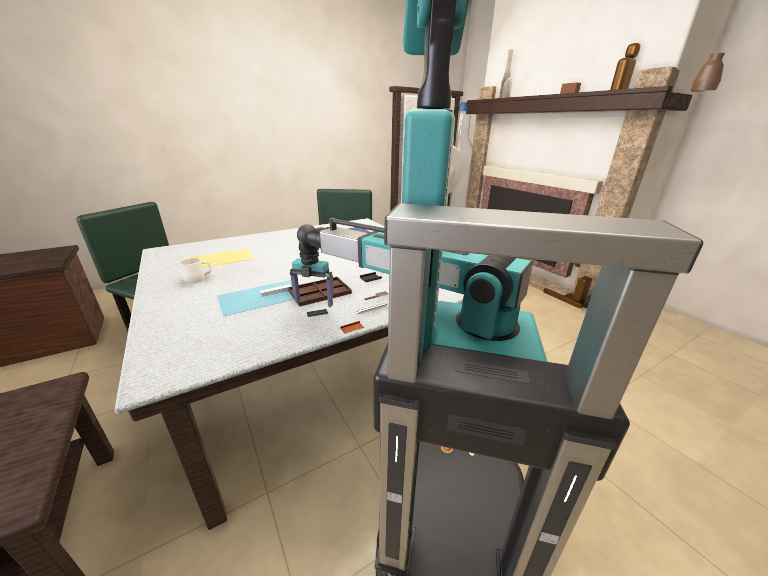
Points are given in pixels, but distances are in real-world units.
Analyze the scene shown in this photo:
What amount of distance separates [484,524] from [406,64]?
4333 millimetres

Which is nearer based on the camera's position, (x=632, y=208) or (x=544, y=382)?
(x=544, y=382)

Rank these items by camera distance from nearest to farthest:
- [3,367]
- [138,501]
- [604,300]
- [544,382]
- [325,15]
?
[604,300]
[544,382]
[138,501]
[3,367]
[325,15]

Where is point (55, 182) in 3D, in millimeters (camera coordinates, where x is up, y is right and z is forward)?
(868, -2702, 2685)

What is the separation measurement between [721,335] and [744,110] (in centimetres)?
162.8

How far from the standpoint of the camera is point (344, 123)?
3691 mm

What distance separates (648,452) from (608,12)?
2.95 meters

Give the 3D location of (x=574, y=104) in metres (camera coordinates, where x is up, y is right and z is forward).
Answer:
(1.445, 1.500, 2.571)

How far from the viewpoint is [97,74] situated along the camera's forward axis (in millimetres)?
2570

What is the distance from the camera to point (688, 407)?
188.1 centimetres

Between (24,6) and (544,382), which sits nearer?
(544,382)

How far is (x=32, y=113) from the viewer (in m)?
2.48

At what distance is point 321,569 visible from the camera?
1176 mm

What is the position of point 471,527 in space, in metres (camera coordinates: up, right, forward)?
(-0.777, 0.284, 1.059)

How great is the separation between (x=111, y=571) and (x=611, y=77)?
395.1 centimetres

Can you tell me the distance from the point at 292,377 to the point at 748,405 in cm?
270.8

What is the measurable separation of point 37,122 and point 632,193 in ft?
15.07

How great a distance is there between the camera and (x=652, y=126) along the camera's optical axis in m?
2.27

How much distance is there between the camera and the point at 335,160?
12.474 feet

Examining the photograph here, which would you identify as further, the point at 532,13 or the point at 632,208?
the point at 532,13

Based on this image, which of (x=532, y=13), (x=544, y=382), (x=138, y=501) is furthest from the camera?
(x=532, y=13)

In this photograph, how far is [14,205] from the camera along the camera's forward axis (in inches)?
102.99

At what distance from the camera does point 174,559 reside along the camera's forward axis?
3.929 ft
